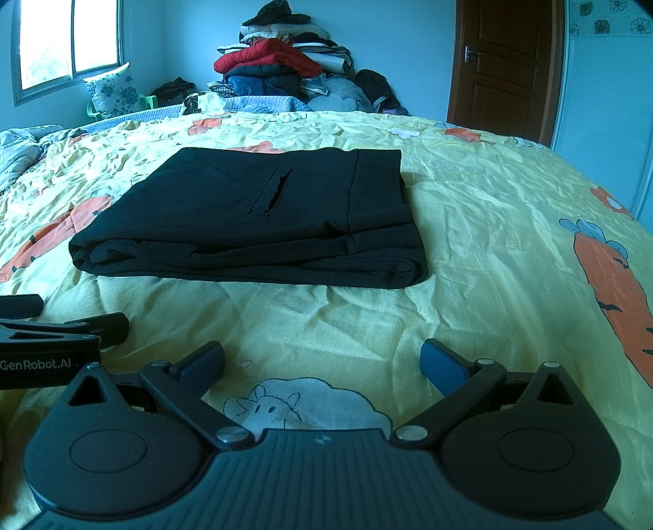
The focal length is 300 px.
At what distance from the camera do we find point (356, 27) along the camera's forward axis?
5.858ft

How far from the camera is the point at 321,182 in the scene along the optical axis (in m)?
0.246

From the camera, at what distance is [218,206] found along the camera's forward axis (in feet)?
0.741

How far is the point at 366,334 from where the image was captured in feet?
0.507

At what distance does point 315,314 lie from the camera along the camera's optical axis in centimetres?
16.6

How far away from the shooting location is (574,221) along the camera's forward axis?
0.257m

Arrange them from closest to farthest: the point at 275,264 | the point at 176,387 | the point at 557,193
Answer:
the point at 176,387 < the point at 275,264 < the point at 557,193

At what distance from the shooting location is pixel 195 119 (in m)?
0.670

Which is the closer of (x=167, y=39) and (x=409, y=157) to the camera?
(x=409, y=157)

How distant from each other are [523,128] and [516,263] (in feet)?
8.165

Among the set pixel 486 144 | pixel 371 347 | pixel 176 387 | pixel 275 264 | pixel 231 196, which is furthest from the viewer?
pixel 486 144

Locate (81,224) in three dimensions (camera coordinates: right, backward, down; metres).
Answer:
(-0.279, -0.265, -0.058)

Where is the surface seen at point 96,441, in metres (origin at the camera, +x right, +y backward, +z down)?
(-0.048, -0.043, 0.035)

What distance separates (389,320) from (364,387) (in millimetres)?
44

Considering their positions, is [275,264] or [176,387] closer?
[176,387]

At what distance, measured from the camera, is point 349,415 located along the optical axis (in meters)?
0.119

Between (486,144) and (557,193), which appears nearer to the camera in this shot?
(557,193)

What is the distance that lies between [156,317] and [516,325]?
0.215m

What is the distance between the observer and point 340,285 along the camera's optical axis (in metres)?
0.183

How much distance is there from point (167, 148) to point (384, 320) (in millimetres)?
513

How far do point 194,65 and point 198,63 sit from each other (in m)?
0.047

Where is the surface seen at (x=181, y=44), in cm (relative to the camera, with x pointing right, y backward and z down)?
(-133.3, -200.0, -216.0)

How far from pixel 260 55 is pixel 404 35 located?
1.167 meters
